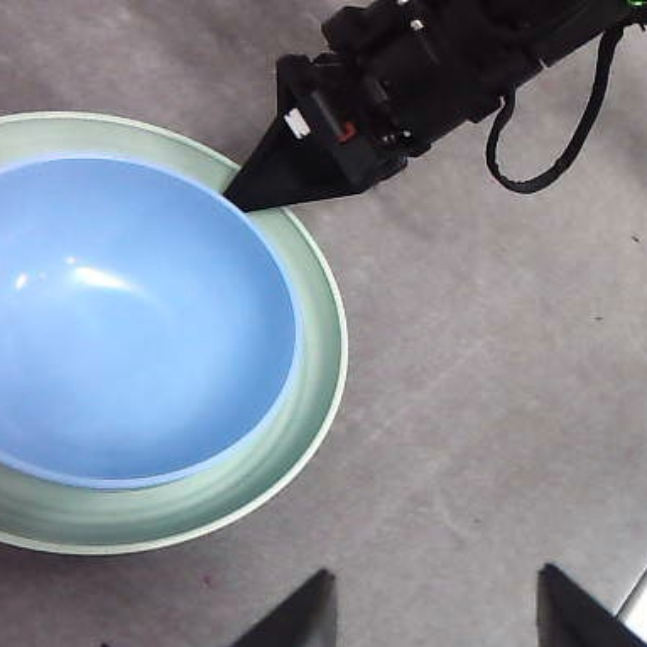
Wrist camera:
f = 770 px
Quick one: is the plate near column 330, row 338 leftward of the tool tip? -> yes
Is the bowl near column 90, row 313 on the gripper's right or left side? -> left
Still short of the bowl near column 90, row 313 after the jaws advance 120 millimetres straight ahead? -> yes
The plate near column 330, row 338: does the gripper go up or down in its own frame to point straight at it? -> down
